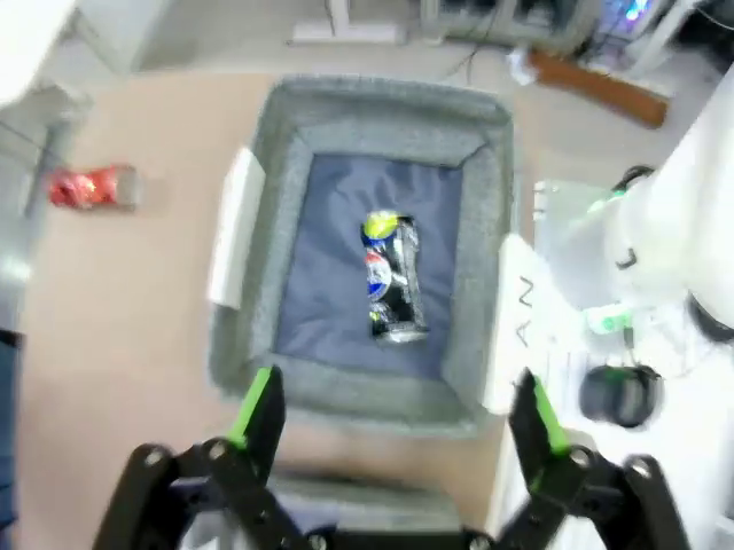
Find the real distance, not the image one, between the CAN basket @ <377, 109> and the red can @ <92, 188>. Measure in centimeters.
About 33.6 cm.
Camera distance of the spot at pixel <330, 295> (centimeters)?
About 39.6 cm.
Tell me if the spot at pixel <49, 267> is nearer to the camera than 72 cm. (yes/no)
Yes.
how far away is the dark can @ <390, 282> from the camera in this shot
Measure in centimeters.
About 35.3 cm.
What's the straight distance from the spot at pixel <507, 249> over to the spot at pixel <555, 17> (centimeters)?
About 144.6 cm.
